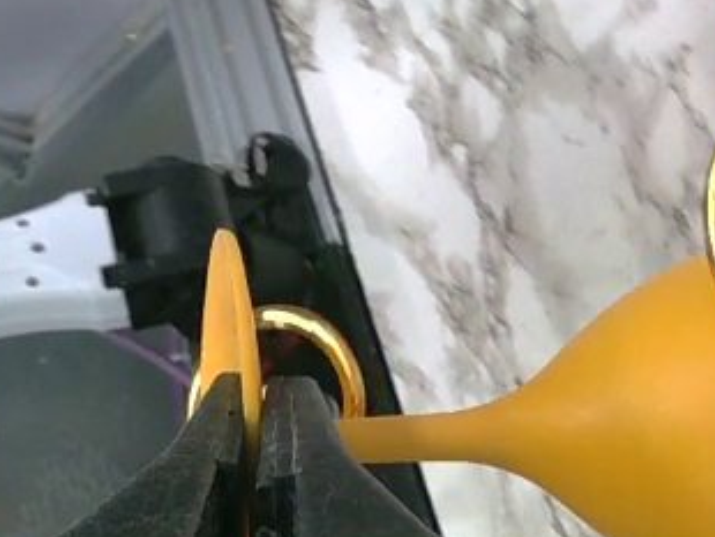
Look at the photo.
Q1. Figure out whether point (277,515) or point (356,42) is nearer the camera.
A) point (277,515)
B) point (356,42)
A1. A)

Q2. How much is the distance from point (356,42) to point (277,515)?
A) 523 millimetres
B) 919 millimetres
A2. A)

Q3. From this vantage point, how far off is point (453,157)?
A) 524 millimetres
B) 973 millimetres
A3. A)

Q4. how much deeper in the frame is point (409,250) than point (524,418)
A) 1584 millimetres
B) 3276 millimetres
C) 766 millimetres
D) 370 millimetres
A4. D)

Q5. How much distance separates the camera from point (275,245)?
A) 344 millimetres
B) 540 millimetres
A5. B)

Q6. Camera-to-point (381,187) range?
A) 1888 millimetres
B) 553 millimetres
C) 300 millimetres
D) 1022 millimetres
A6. B)

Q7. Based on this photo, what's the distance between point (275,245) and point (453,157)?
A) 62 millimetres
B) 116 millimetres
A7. B)

